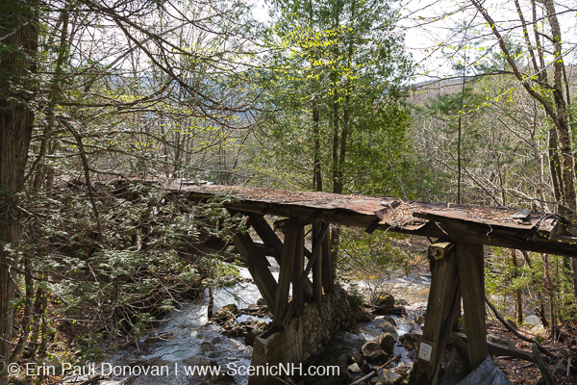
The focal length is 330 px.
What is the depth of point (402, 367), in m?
5.270
